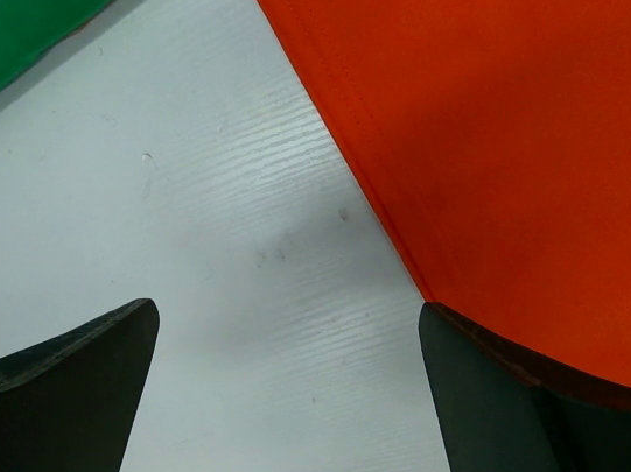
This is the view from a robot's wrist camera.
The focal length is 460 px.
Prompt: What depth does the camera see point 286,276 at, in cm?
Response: 22.9 cm

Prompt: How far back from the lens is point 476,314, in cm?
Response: 21.7 cm

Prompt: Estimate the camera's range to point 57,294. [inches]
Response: 9.9 in

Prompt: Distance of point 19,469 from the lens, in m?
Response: 0.076 m

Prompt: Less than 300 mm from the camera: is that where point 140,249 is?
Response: yes

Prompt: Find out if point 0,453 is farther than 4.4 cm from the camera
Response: yes

